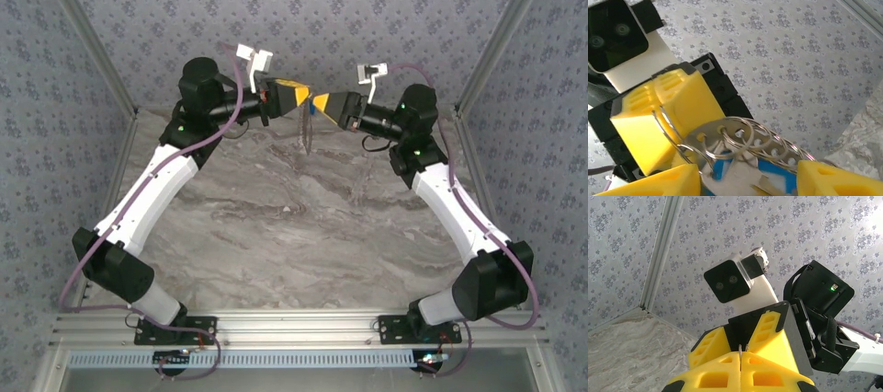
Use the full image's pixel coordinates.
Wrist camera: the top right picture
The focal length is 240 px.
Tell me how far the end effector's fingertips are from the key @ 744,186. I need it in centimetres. ~0.6 cm
